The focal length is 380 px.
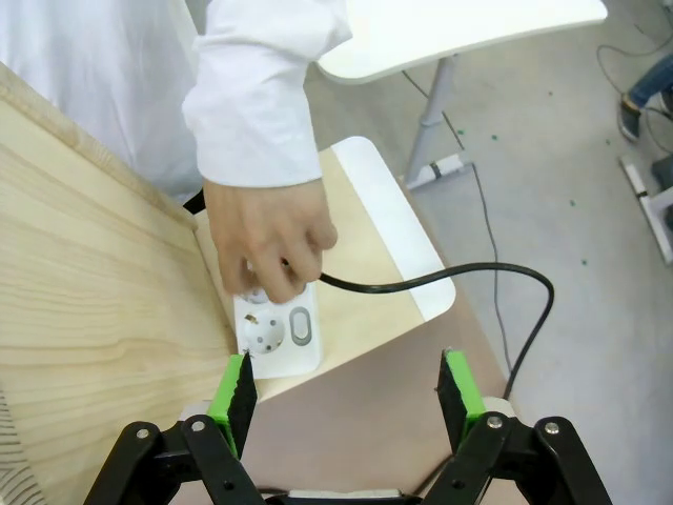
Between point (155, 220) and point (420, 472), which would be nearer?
point (155, 220)

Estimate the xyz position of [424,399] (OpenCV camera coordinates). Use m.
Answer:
(0.092, 0.146, 0.377)

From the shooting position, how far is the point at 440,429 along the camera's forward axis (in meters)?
0.37

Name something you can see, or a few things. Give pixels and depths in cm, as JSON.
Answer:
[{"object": "power strip", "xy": [276, 331], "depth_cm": 31.2}]

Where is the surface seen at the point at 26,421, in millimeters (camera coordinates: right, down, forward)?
(-98, 51, 83)

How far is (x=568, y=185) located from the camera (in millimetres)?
1338

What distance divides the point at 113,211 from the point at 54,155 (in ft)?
0.20

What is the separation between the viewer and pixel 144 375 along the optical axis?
0.17 meters

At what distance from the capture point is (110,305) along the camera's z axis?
0.556 ft

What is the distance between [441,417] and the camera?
0.37 meters

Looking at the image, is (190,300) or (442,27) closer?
(190,300)

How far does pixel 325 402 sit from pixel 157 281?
0.735 feet

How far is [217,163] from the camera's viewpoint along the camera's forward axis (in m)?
0.22

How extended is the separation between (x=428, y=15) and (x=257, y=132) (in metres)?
0.45

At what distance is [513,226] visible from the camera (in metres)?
1.31

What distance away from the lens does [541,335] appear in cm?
121.8

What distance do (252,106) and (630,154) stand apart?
1878 millimetres

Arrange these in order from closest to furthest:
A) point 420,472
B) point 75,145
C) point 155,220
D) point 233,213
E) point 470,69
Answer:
point 75,145
point 233,213
point 155,220
point 420,472
point 470,69
